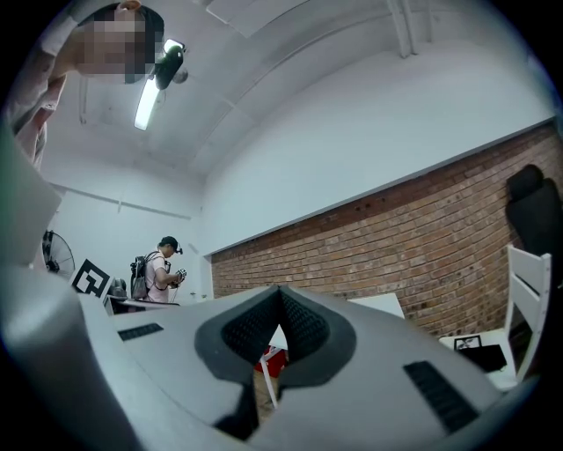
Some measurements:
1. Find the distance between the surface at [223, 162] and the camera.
223.7cm
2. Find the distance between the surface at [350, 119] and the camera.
88.3cm
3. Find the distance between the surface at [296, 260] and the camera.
114.1cm
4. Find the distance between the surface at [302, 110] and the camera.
124.2cm
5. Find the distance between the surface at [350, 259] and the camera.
86.8cm
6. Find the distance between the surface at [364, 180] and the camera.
77.2cm
